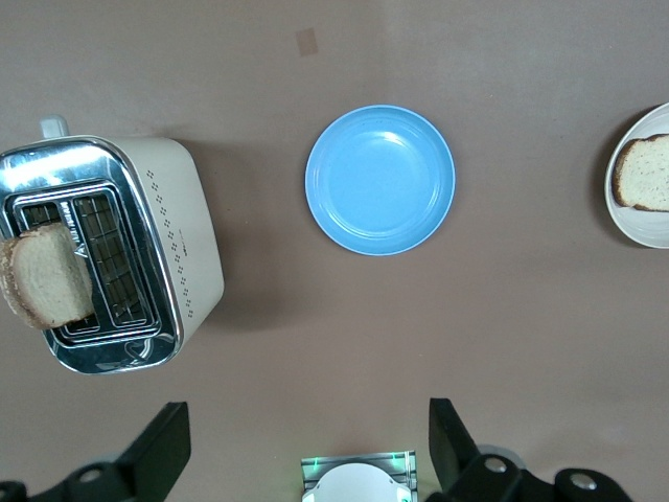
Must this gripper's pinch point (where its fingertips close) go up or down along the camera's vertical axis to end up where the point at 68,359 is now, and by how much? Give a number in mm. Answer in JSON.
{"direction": "down", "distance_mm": 51}

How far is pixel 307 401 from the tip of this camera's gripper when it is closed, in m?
0.524

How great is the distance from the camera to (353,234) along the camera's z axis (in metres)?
0.567

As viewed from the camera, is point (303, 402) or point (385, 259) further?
point (303, 402)

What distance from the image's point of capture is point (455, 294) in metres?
0.602

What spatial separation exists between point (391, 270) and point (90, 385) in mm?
521

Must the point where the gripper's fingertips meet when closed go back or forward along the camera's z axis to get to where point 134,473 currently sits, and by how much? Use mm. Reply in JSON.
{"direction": "back", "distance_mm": 53}

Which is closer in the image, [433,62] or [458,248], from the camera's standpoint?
[433,62]

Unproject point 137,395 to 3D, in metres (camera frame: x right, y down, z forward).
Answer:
(-0.328, 0.230, 0.658)

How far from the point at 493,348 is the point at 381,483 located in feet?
0.965

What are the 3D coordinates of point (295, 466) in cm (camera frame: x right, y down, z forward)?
(-7.3, 36.5, 69.5)

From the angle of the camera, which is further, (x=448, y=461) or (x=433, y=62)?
(x=433, y=62)

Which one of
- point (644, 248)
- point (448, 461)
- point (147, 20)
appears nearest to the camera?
point (448, 461)

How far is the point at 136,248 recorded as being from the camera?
40.3cm

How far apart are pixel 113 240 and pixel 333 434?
46.5 cm

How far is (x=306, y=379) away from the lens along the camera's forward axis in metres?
0.645

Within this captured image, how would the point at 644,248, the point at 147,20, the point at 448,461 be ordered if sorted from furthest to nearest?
1. the point at 644,248
2. the point at 147,20
3. the point at 448,461

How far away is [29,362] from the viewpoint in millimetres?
643

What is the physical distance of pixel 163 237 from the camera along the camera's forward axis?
418 millimetres

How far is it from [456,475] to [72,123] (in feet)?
2.060

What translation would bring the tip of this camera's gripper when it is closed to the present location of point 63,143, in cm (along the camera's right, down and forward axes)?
(-24.7, -16.7, 21.3)

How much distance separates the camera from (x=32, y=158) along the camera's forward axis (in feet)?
1.244

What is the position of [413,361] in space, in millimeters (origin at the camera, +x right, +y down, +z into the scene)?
(118, 166, 634)

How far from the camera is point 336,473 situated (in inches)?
26.62

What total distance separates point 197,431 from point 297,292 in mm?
307

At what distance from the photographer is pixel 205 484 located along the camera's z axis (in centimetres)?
70.9

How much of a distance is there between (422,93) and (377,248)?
0.697 ft
